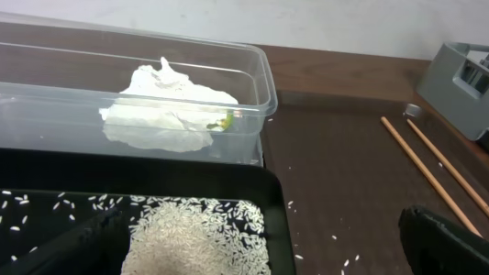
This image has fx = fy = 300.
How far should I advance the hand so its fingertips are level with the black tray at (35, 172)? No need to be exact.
The remaining forward travel before the fingers are even with the black tray at (35, 172) is 13 centimetres.
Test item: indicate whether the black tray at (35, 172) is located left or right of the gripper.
To bring the tool in line with the black tray at (35, 172), nudge it left.
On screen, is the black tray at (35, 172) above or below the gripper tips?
In the image, the black tray at (35, 172) is above the gripper tips.
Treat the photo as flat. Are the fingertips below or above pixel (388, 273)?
The fingertips appear above pixel (388, 273) in the photo.
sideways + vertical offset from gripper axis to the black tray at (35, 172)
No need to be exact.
Aligning the claw with the black tray at (35, 172) in gripper coordinates takes 19 centimetres left and 8 centimetres down.
